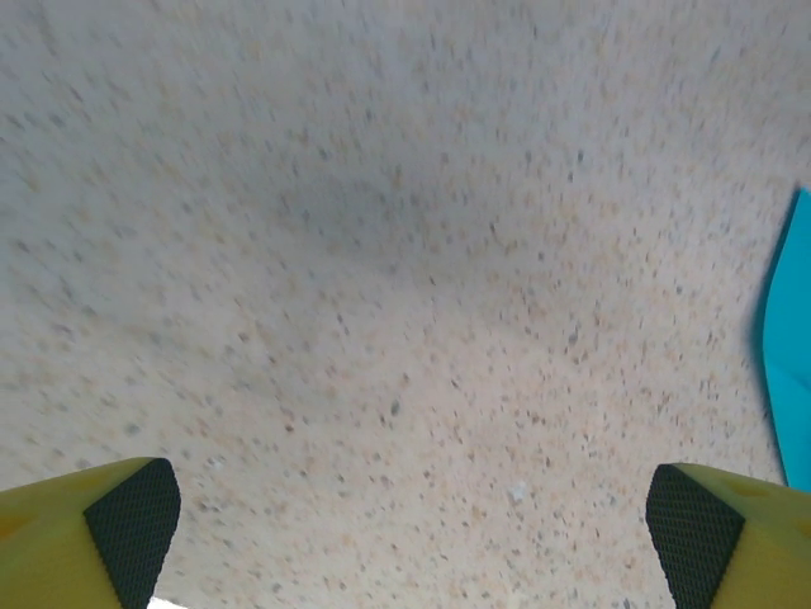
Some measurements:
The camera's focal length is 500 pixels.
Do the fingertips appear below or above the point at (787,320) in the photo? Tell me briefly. In the photo, the fingertips are below the point at (787,320).
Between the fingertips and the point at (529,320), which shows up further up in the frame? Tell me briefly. The point at (529,320) is further up in the frame.
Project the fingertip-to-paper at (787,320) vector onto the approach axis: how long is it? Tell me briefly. Looks like 5.8 inches.
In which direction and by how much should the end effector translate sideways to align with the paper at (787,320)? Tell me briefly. Close to 7.2 inches right.
